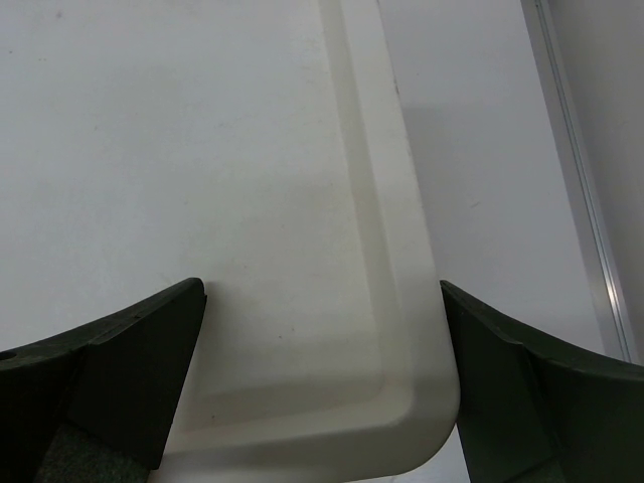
Query: Is the tray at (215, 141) within a radius of 15 cm around the gripper fingertips?
Result: Yes.
